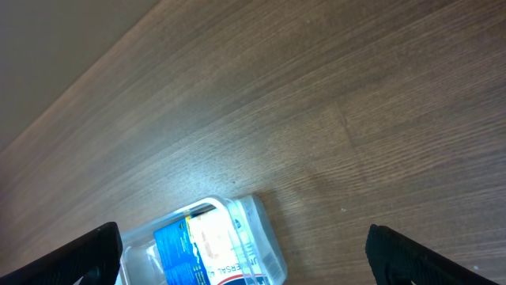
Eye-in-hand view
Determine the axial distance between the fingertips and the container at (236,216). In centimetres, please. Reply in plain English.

Moving straight along its axis, the tool tip reaches the level of the container at (236,216) after 15.8 cm.

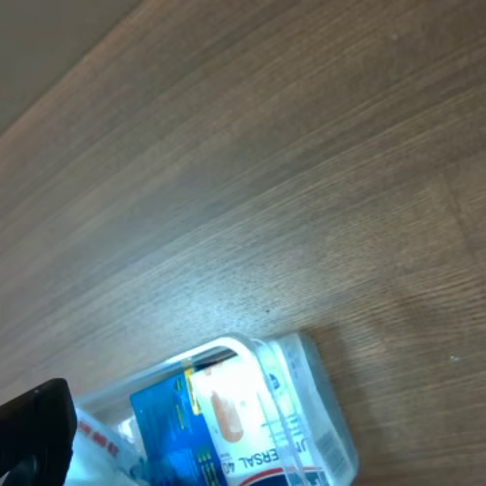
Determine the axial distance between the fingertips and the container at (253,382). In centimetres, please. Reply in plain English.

Moving straight along its axis, the tool tip reaches the level of the container at (253,382) after 15.6 cm.

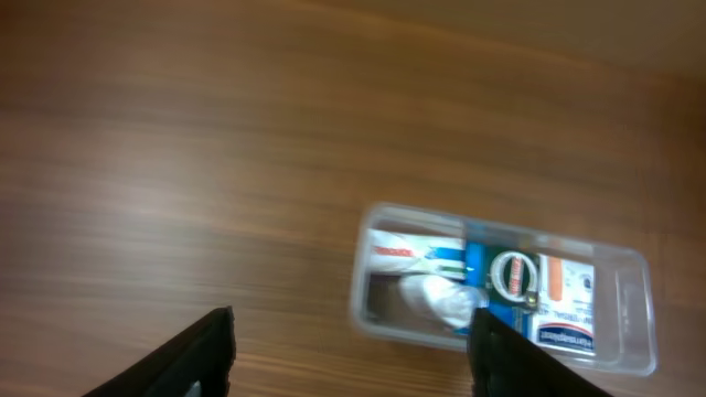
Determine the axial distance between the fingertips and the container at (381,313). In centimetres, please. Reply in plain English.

Moving straight along its axis, the tool tip reaches the level of the container at (381,313) after 26.0 cm.

